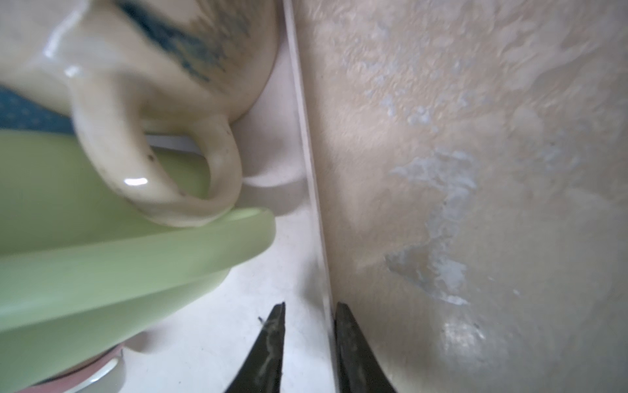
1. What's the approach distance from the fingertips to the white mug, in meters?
0.006 m
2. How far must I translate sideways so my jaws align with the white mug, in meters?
left by 0.044 m
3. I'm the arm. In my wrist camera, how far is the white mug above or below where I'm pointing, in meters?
up by 0.089 m
